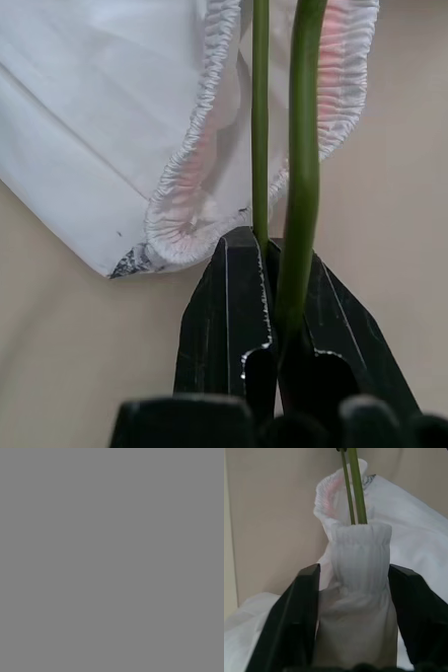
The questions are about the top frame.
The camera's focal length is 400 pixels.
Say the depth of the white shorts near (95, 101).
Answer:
approx. 18.8 centimeters
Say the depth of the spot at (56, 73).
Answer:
approx. 18.7 centimeters
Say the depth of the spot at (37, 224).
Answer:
approx. 17.5 centimeters
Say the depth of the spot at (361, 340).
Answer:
approx. 6.1 centimeters
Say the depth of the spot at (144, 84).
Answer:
approx. 19.4 centimeters
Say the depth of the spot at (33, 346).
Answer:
approx. 16.4 centimeters
